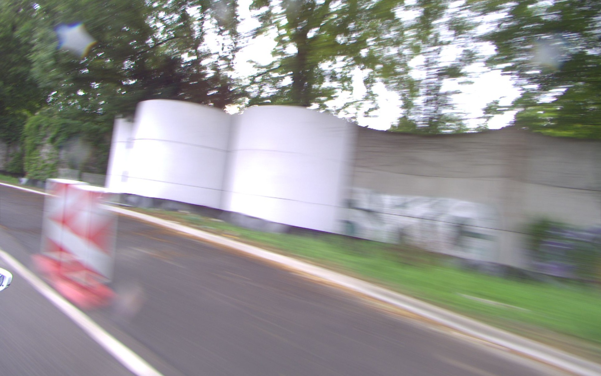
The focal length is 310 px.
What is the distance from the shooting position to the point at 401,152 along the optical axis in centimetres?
1162

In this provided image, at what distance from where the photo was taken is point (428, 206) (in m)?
11.2

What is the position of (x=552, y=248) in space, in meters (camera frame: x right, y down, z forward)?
(7.61, 1.52, 9.38)

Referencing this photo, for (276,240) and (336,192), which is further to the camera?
(336,192)

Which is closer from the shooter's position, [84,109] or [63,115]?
[63,115]

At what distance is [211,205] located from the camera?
12.1 metres

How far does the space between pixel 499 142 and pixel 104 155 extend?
2092cm

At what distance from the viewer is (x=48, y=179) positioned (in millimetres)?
18437

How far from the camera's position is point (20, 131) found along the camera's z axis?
2245cm

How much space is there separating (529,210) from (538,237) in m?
0.80

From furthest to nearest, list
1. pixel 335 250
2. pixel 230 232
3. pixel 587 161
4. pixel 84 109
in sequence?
1. pixel 84 109
2. pixel 587 161
3. pixel 230 232
4. pixel 335 250

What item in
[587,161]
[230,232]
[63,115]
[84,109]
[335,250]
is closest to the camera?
[335,250]

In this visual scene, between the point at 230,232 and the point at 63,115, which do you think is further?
the point at 63,115

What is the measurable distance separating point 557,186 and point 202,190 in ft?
39.2

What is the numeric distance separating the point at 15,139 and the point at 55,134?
781cm

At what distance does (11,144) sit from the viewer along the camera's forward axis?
889 inches

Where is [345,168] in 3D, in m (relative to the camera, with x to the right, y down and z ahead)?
(1.53, -0.94, 10.90)

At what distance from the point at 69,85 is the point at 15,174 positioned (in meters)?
13.1

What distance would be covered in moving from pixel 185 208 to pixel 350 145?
21.3ft

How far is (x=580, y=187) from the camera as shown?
30.6 feet

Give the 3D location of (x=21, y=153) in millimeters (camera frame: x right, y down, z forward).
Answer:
(-20657, -3064, 22771)

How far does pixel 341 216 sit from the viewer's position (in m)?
11.0

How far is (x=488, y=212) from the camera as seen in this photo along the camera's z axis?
947cm
